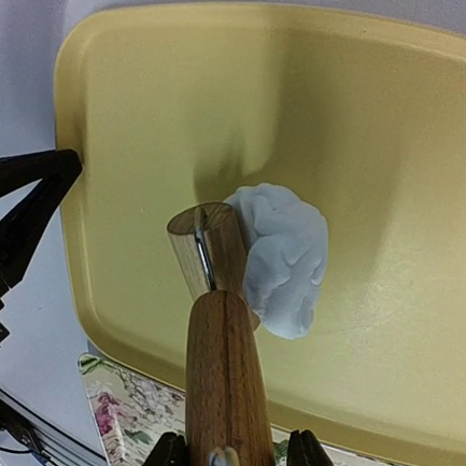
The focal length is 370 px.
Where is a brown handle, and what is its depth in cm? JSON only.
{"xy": [225, 392], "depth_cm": 9.2}
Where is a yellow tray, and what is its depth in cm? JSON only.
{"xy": [438, 145], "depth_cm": 13.0}
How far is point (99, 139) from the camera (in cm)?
19.0
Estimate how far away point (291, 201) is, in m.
0.152
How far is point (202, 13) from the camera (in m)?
0.141
